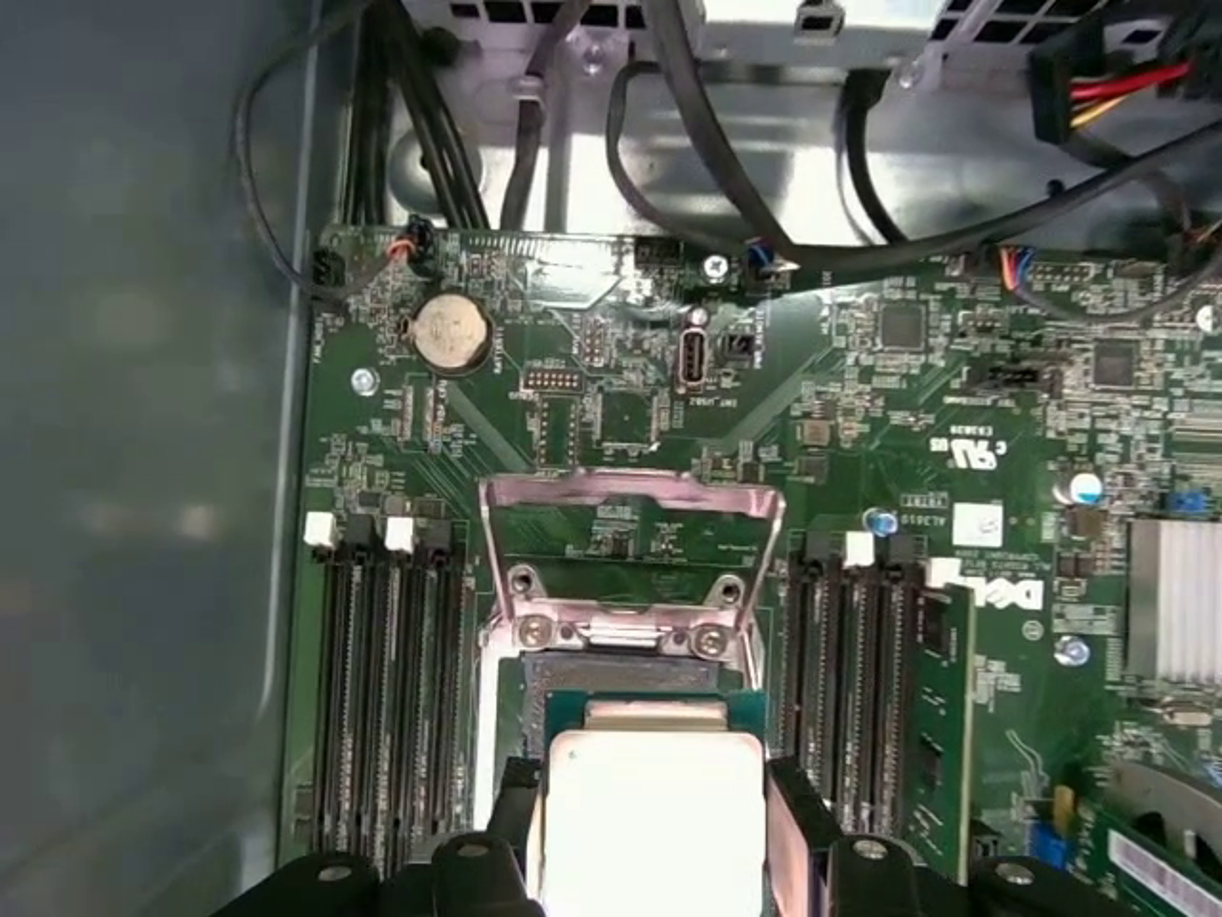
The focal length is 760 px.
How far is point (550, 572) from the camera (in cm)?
20.5
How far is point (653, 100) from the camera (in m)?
0.224
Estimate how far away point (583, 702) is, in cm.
15.0
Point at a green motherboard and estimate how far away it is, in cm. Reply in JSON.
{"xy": [909, 469], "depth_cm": 20.4}
